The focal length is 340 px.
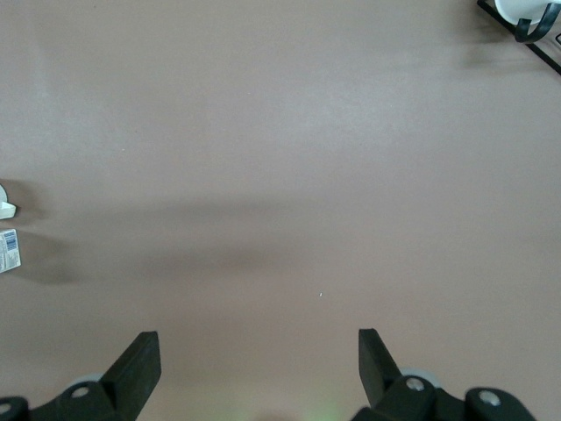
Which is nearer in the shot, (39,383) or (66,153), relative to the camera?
(66,153)

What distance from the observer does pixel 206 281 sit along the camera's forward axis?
629 millimetres

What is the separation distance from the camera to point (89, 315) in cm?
65.1

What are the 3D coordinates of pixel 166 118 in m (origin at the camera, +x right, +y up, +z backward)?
(-0.199, 0.158, -0.576)

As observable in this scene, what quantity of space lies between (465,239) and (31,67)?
2.629 ft

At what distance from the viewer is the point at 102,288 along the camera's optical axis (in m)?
0.64

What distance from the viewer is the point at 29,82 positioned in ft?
1.87

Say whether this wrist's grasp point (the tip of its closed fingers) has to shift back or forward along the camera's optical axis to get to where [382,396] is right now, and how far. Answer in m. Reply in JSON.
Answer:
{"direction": "back", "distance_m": 0.053}

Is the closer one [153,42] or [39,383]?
[153,42]

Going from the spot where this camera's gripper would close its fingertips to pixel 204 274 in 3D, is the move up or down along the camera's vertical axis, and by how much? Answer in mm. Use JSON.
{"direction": "down", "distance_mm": 55}

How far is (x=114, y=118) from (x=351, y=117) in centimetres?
40.3

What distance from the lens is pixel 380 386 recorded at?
0.12m

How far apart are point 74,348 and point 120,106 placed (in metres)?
0.48

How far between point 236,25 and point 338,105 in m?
0.21

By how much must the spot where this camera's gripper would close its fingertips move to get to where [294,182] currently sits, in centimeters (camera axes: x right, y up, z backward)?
(3.0, 11.0, -42.5)

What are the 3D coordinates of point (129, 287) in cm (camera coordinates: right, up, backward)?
(-29.0, -14.2, -63.7)

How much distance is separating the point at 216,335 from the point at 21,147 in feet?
1.60

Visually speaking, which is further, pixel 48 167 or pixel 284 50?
pixel 48 167

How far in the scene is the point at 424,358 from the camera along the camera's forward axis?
64.3cm

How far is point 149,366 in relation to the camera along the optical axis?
0.459 ft

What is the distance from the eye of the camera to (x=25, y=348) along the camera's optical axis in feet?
2.20

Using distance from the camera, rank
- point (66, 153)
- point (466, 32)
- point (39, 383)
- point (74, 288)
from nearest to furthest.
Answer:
point (466, 32)
point (66, 153)
point (74, 288)
point (39, 383)

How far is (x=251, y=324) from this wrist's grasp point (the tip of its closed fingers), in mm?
505

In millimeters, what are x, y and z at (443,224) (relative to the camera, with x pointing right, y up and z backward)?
(281, -23, -593)

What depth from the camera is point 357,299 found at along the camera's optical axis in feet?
2.05

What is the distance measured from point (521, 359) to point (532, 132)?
0.42 meters

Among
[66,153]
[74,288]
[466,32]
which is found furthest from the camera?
[74,288]
